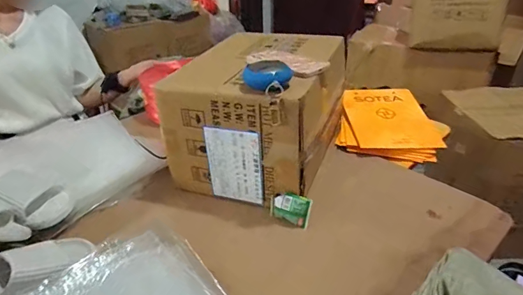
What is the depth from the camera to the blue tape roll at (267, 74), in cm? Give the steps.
Edges: (241, 75), (293, 75)
Actual size across the view ~ 8.8 cm
Size in pixels = 293 - 241 = 52 px
Focal length ~ 380 px
Distance from the camera = focal length * actual size / size in pixels = 380 * 8.8 / 52 = 64.3 cm
